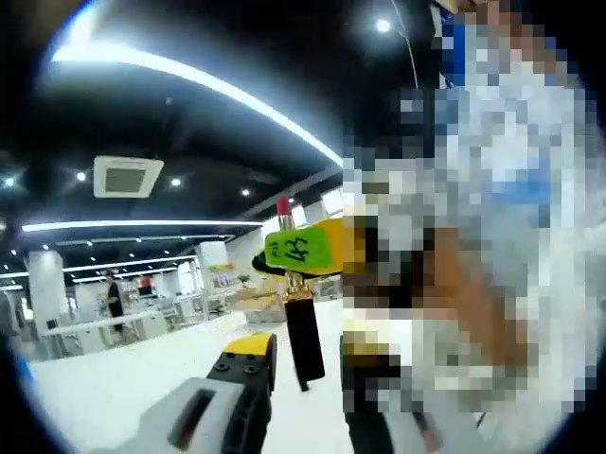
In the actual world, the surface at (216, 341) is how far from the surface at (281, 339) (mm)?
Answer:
The surface at (281, 339) lies at a distance from the surface at (216, 341) of about 298 millimetres.
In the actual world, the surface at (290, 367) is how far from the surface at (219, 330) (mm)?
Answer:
The surface at (219, 330) lies at a distance from the surface at (290, 367) of about 624 millimetres.
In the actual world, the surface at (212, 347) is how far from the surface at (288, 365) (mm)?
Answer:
The surface at (288, 365) lies at a distance from the surface at (212, 347) of about 374 millimetres.
